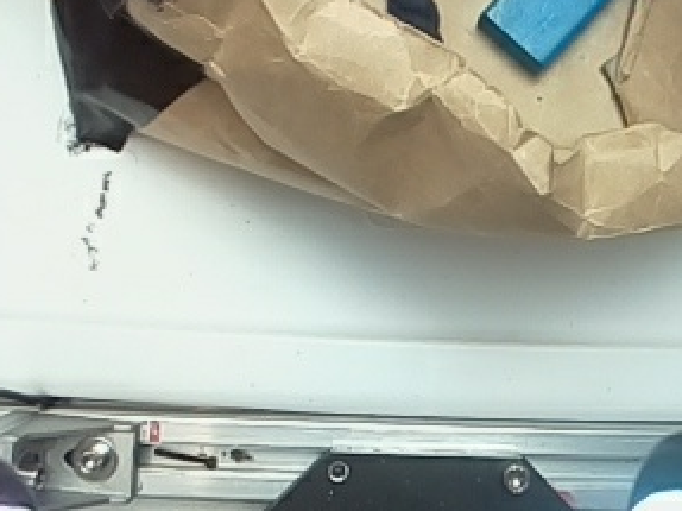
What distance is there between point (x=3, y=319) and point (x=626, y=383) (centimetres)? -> about 22.3 centimetres
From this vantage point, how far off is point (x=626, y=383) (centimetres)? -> about 28.0 centimetres
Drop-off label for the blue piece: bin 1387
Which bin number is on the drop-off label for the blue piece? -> Bin 1387
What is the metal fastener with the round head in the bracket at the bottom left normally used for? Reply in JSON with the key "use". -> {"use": "holding parts together"}
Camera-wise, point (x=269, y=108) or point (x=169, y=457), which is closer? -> point (x=269, y=108)
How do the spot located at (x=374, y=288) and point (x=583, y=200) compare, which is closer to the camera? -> point (x=583, y=200)
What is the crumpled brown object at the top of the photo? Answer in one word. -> Bag
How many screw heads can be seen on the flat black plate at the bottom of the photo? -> There are two screw heads on the black plate.
